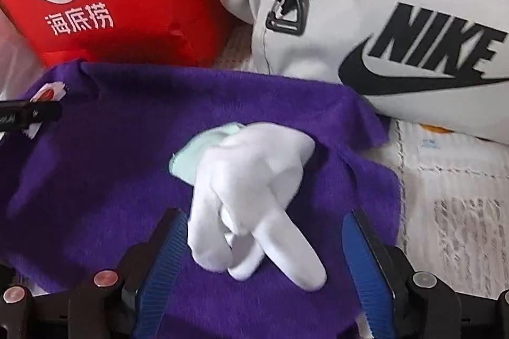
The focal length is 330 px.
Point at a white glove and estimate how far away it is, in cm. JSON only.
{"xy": [247, 176], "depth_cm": 16.3}
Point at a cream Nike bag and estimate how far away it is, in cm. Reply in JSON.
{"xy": [463, 14], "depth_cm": 17.3}
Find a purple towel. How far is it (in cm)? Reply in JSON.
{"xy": [61, 202], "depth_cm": 24.2}
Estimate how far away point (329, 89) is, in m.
0.23
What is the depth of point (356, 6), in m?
0.20
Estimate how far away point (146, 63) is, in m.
0.29
